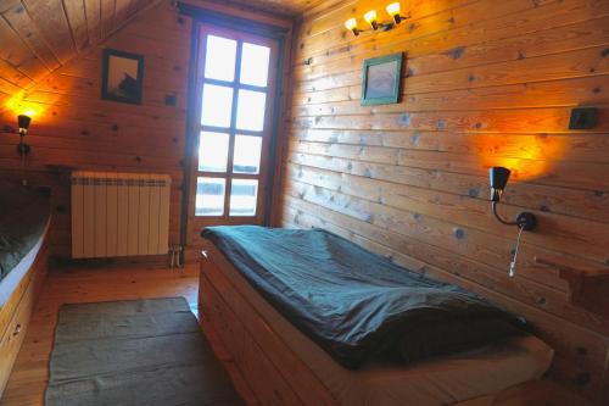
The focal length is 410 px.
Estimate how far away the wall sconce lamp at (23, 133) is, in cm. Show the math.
Opposite edges: (24, 114), (24, 156)
Actual size: about 31.0 cm
Size in the image = 156 - 114 = 42 px
Depth = focal length * actual size / size in the image = 410 * 31.0 / 42 = 302.6 cm
